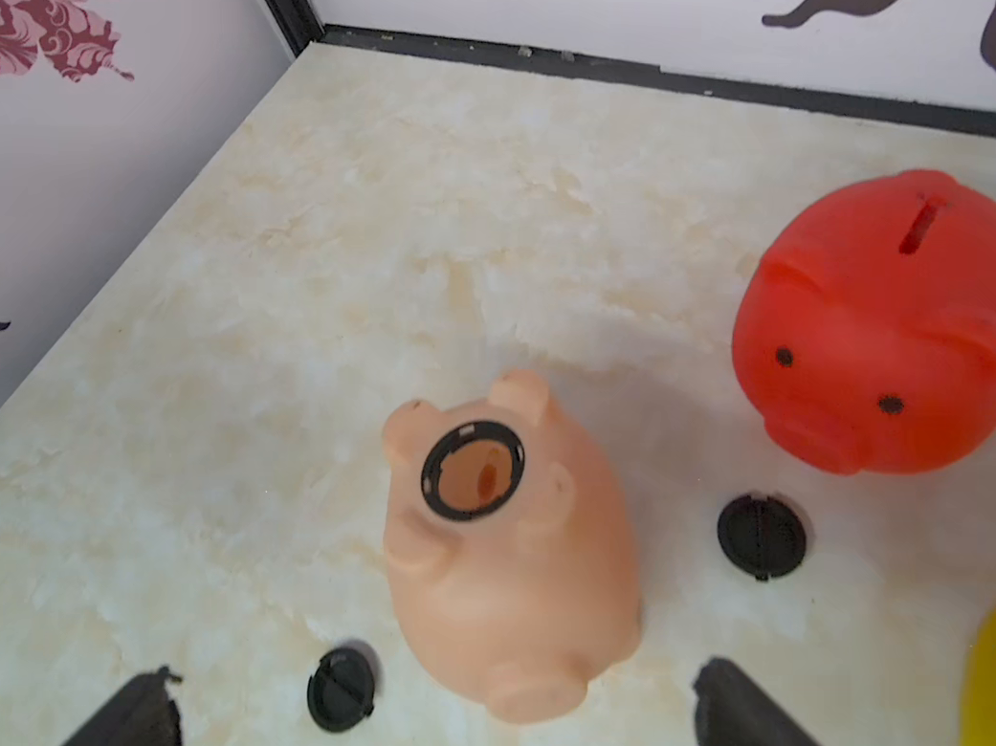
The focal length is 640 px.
Suppose the picture is reflected across a vertical line. Would the peach piggy bank at 510,542 then sit to the left or right of the red piggy bank at 887,340?
A) left B) right
B)
If a push sent the peach piggy bank at 510,542 sliding away from the red piggy bank at 887,340, which direction would it head from the camera's viewpoint, left or right?
A) left B) right
A)
If the photo were flipped upside down, which of the peach piggy bank at 510,542 or the red piggy bank at 887,340 would end up nearer the top edge?
A) the red piggy bank B) the peach piggy bank
B)
